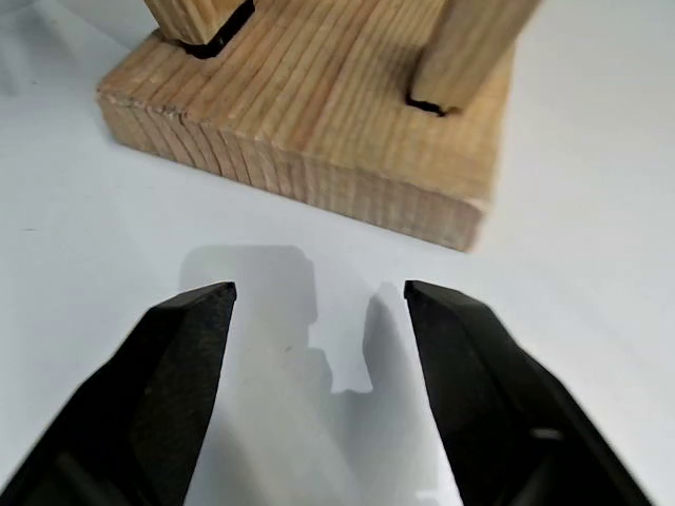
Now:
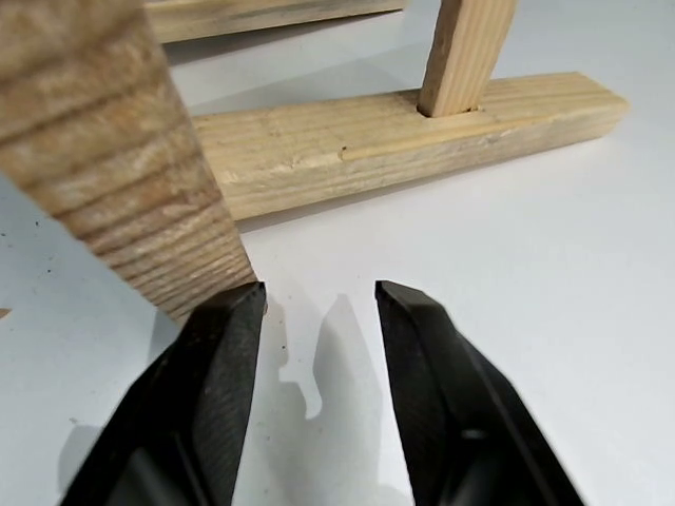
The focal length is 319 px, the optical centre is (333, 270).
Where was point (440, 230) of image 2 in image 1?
[375, 269]
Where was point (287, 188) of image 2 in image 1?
moved
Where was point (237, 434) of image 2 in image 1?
on the gripper
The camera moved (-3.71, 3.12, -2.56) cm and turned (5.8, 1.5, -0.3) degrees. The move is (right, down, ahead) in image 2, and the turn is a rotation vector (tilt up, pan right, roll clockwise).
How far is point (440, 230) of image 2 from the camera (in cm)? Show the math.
Same point in image 1: (375, 269)
Lens distortion: small
With the camera's turn undone = (375, 269) rotated by (-5.8, -1.5, 0.3) degrees = (367, 302)
Disparity in x = 367 - 440 = -73 px
Pixels from centre = 367 - 333 = 34 px
Depth = (focal length · move right - pixels from centre · move ahead) / disparity = (319 · (-3.71) - 34 · (-2.56)) / (-73) = (-1183.49 - (-87.04)) / (-73) = -1096.45 / (-73) = 15.0 cm
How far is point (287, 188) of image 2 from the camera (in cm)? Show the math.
Same point in image 1: it moved, so can't triangulate
Depth ≈ 12.2 cm
